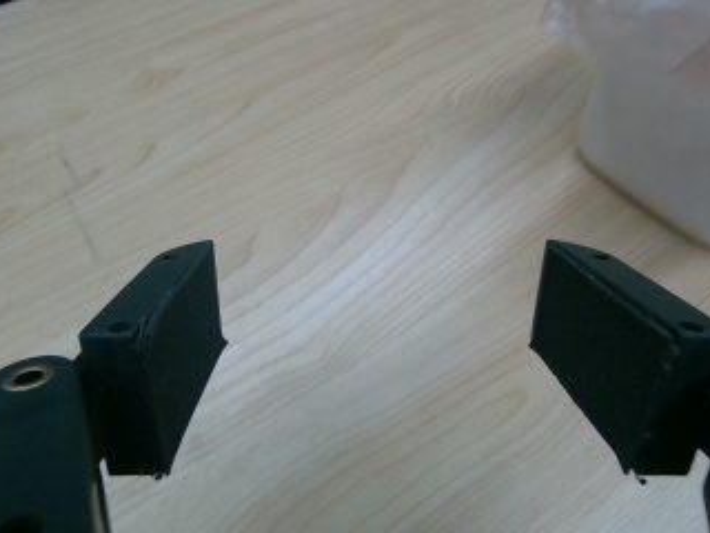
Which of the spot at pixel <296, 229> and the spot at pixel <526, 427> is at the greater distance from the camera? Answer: spot at pixel <296, 229>
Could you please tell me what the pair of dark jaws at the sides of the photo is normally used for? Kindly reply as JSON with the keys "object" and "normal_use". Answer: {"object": "pair of dark gripper jaws", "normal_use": "grasping and holding objects"}
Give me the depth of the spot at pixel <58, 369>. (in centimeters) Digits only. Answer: 6.8
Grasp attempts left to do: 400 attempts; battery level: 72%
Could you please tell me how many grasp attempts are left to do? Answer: 400 attempts.
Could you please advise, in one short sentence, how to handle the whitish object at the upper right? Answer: Please grip it gently and lift it slowly, in case it is soft or has something inside.
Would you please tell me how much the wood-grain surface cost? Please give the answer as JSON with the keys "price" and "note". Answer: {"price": null, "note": "The photo doesn't show what the wood-grain surface cost, so I can't tell."}
